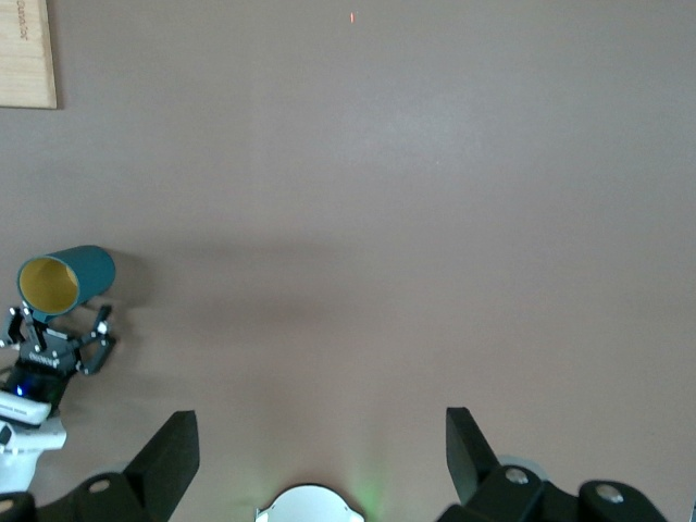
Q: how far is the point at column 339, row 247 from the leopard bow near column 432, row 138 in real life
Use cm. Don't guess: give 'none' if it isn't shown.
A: none
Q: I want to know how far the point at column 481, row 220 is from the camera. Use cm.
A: Somewhere near 62.9 cm.
